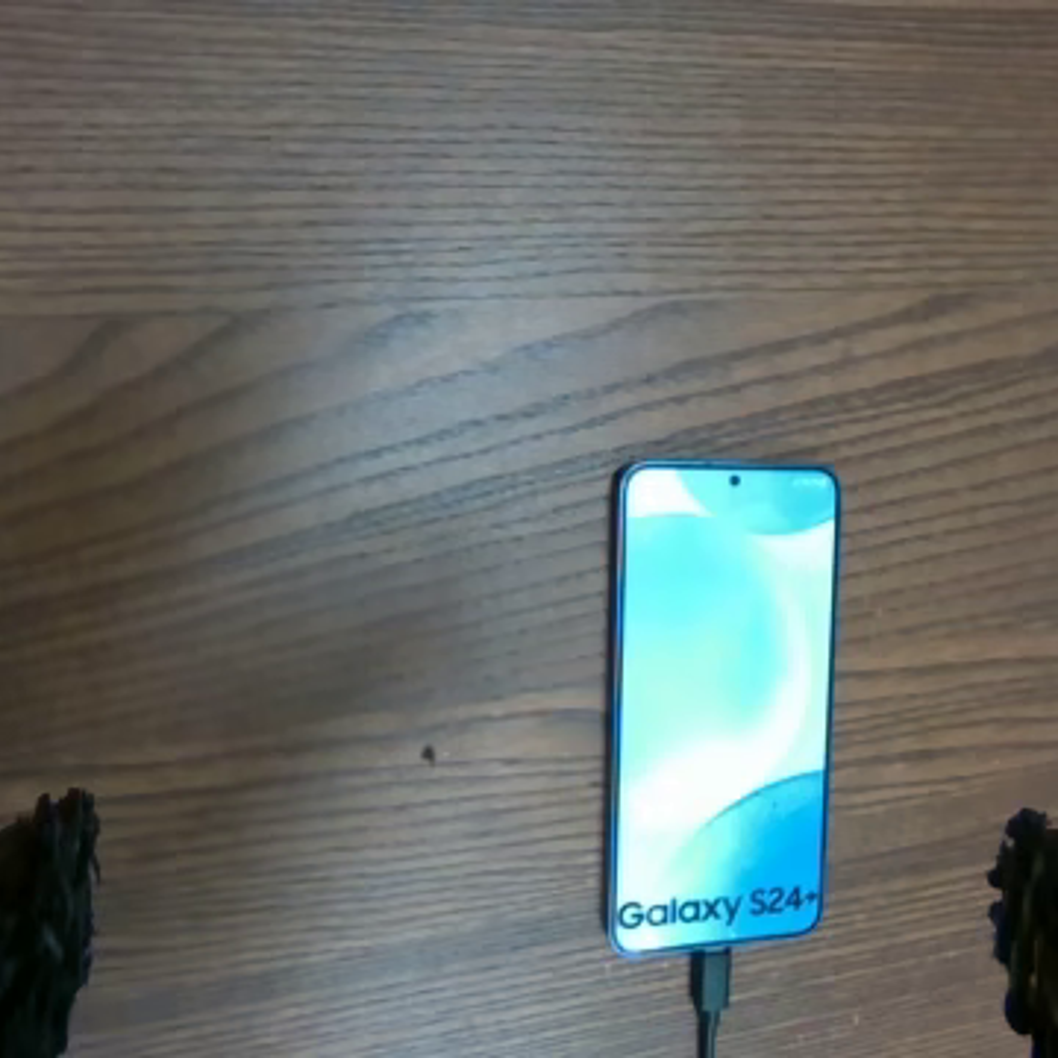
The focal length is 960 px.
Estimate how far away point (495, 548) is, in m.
0.292
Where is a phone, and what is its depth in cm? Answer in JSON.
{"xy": [724, 577], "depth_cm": 30.3}
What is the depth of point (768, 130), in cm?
30.5
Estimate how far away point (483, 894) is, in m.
0.299
